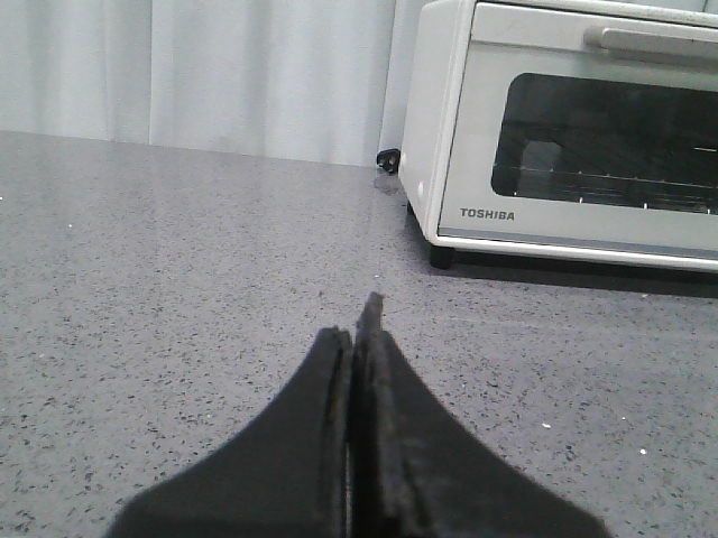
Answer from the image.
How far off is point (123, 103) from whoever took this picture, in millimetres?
734 millimetres, roughly.

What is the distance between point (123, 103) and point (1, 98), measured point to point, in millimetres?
They're about 157 millimetres apart.

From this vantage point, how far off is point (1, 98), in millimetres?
Around 726 millimetres.

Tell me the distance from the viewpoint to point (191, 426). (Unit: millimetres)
That's 241 millimetres.

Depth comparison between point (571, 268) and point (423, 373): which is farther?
Point (571, 268) sits farther back.

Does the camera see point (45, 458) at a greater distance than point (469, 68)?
No

